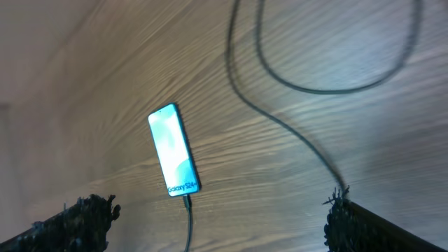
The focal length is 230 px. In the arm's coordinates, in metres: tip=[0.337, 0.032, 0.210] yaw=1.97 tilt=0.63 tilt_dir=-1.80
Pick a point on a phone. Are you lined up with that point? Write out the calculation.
Phone: at (164, 118)
Going straight down, the gripper lands at: (312, 141)
Gap right in the picture ≈ -0.253 m
Gap up in the picture ≈ 0.021 m
Picture right, in the arm's axes = (cos(yaw), sin(yaw)) = (cos(1.97), sin(1.97)) = (-0.389, 0.921)
Picture up, in the arm's axes = (-sin(yaw), cos(yaw)) = (-0.921, -0.389)
Move = gap right × picture right + gap up × picture up = -0.253 × (-0.389, 0.921) + 0.021 × (-0.921, -0.389) = (0.079, -0.241) m
New position = tip + move = (0.337, 0.032) + (0.079, -0.241) = (0.416, -0.209) m
Distance to move = √(0.079² + (-0.241)²) = 0.254 m
Lined up (within 0.02 m)? 0.254 ≥ 0.02, so no
